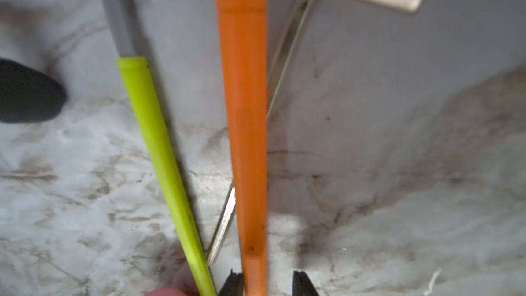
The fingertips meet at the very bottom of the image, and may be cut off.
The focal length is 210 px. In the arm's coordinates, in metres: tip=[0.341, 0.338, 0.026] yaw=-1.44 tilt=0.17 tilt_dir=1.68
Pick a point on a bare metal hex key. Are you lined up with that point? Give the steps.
Bare metal hex key: pixel (224, 227)
Spot straight below the gripper: (270, 283)
Offset right in the picture ≈ -0.023 m
Offset up in the picture ≈ 0.022 m
Picture right, in the arm's axes = (cos(yaw), sin(yaw)) = (cos(-1.44), sin(-1.44)) = (0.130, -0.991)
Picture up, in the arm's axes = (-sin(yaw), cos(yaw)) = (0.991, 0.130)
Move = offset right × picture right + offset up × picture up = -0.023 × (0.130, -0.991) + 0.022 × (0.991, 0.130) = (0.019, 0.026) m
Goal = tip + move = (0.341, 0.338) + (0.019, 0.026) = (0.360, 0.364) m
Length of the move = √(0.019² + 0.026²) = 0.032 m
Lined up (within 0.02 m)? 0.032 ≥ 0.02, so no
